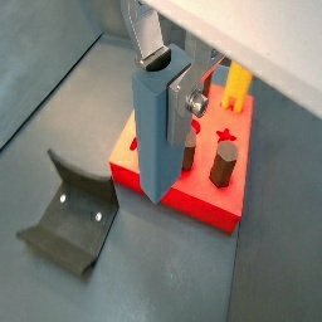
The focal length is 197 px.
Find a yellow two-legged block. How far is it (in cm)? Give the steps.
Position in the image: (235, 83)
Edges: (225, 84), (247, 90)
Size in pixels = sqrt((247 - 225)**2 + (90 - 84)**2) = 23 px
Physical size ~ 4.1 cm
Distance = focal length * physical size / size in pixels = 197 * 4.1 / 23 = 35.1 cm
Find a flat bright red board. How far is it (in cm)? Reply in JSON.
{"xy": [189, 201], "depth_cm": 32.5}
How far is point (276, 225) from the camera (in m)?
0.28
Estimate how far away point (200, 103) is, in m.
0.12
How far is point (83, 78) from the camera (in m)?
0.54
